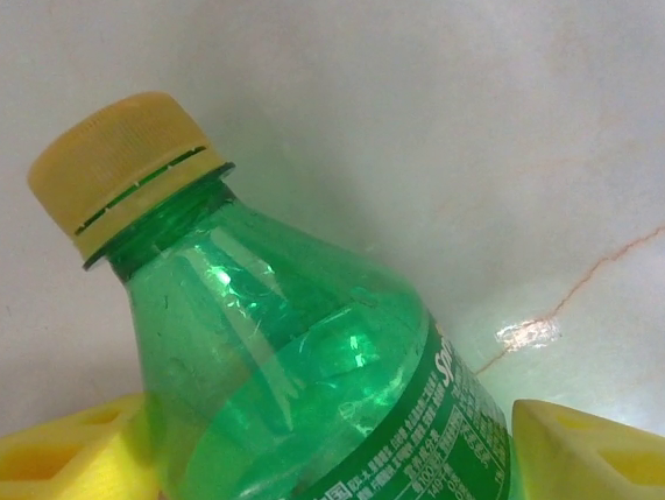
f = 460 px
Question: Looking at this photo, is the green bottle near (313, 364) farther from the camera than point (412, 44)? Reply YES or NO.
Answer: NO

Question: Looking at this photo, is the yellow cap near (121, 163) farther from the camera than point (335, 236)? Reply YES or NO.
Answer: NO

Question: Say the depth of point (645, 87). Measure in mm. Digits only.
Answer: 98

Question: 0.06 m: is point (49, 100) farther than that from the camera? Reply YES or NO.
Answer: YES

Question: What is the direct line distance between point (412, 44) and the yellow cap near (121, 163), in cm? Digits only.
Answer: 6.5

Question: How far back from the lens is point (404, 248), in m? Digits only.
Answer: 0.114

